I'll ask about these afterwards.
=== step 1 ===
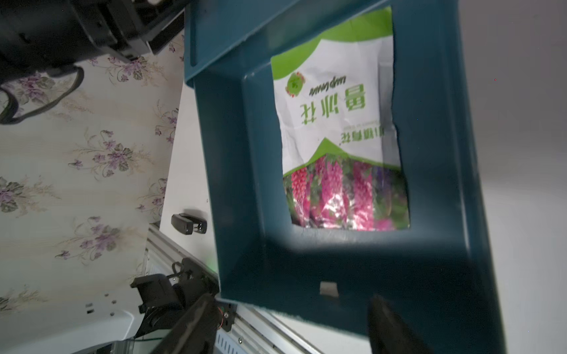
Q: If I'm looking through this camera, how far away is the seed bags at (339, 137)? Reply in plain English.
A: The depth of the seed bags at (339, 137) is 17.6cm.
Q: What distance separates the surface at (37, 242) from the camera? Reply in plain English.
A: From the look of it, the surface at (37, 242) is 51.0cm from the camera.
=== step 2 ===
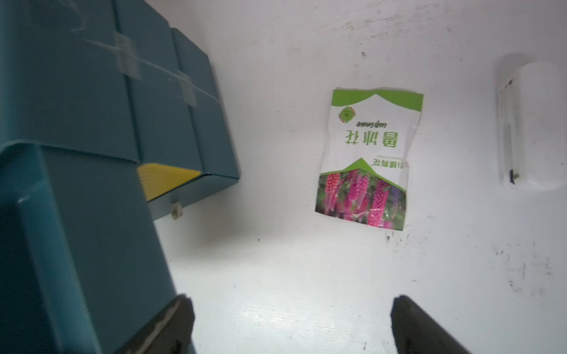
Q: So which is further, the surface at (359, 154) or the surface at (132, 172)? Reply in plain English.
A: Seen from the camera, of the surface at (359, 154) and the surface at (132, 172) the further one is the surface at (359, 154).
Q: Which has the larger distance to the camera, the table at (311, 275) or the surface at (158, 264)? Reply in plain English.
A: Between the table at (311, 275) and the surface at (158, 264), the object deeper in the scene is the table at (311, 275).
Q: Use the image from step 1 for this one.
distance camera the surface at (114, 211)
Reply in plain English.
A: Seen from the camera, the surface at (114, 211) lies at a depth of 60.9cm.
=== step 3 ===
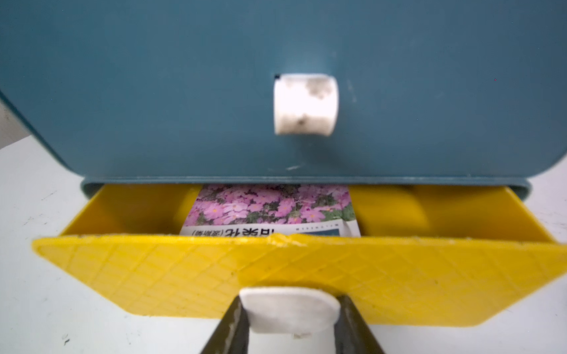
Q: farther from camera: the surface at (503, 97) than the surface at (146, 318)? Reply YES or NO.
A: NO
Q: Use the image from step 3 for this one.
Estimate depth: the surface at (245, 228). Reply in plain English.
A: The surface at (245, 228) sits 13.7cm from the camera.
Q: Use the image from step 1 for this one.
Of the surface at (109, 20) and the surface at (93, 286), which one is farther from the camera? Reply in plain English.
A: Measured from the camera, the farther of the surface at (93, 286) and the surface at (109, 20) is the surface at (93, 286).
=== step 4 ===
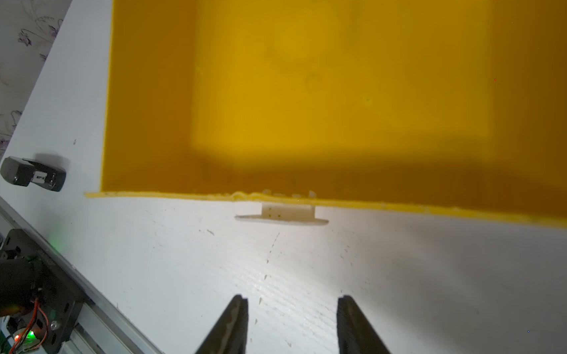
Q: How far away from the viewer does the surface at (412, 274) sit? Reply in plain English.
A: The z-distance from the camera to the surface at (412, 274) is 15.4cm.
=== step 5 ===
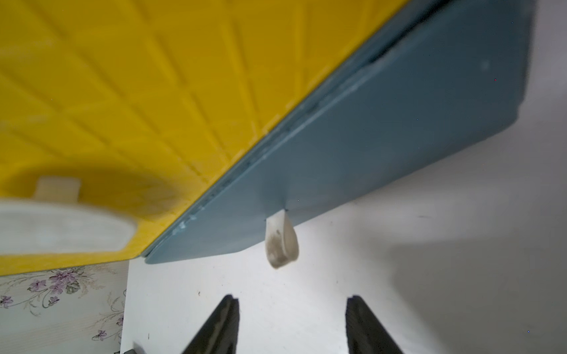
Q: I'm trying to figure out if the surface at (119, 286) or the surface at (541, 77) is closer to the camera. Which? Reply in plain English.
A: Of the surface at (119, 286) and the surface at (541, 77), the one in front from the camera's view is the surface at (541, 77).
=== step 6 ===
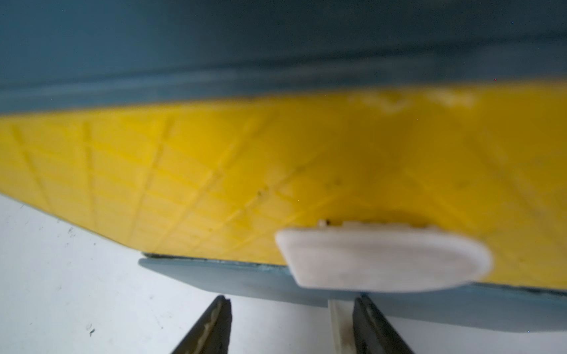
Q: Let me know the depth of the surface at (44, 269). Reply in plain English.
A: The surface at (44, 269) appears at a camera distance of 18.7cm.
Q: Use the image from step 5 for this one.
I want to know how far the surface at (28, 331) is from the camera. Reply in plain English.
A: Measured from the camera, the surface at (28, 331) is 44.2cm away.
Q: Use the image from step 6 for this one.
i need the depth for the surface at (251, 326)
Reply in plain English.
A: From the lens, the surface at (251, 326) is about 14.1cm away.
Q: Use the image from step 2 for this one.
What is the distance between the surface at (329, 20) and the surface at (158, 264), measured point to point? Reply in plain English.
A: In the real scene, the surface at (329, 20) and the surface at (158, 264) are separated by 32.9cm, point to point.
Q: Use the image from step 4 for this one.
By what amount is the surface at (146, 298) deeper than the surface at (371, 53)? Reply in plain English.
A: Relative to the surface at (371, 53), the surface at (146, 298) is further back by 11.9cm.
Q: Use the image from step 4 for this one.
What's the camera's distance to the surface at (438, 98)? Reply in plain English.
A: Seen from the camera, the surface at (438, 98) lies at a depth of 10.5cm.
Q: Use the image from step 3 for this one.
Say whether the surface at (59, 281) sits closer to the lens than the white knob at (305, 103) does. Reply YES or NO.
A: NO
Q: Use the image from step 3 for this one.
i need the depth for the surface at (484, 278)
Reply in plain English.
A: Relative to the camera, the surface at (484, 278) sits at a depth of 7.3cm.
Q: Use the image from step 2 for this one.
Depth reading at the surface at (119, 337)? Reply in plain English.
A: The z-distance from the camera to the surface at (119, 337) is 13.8cm.
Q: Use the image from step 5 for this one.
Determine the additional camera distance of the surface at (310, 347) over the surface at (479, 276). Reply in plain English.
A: With the surface at (479, 276) set to zero depth, the surface at (310, 347) sits at 4.9cm.
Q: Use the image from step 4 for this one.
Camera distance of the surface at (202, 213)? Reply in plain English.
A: The depth of the surface at (202, 213) is 22.9cm.
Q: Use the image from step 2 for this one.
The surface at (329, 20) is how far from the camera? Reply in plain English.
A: The range from the camera to the surface at (329, 20) is 30.1cm.
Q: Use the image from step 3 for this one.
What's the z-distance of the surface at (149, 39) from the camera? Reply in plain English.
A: The distance from the camera to the surface at (149, 39) comes out to 5.6cm.
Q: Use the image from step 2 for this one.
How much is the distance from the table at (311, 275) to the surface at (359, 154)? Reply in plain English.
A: The distance separating the table at (311, 275) and the surface at (359, 154) is roughly 15.1cm.
